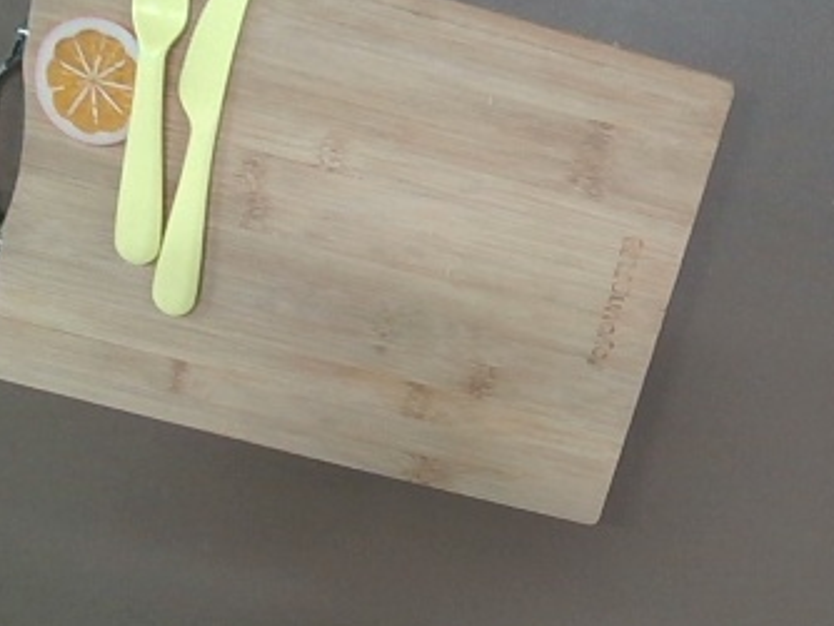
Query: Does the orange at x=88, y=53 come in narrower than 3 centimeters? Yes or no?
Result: No.
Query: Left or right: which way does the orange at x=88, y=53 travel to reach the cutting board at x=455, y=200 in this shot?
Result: Right.
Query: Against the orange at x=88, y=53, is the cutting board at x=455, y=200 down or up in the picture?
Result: Down.
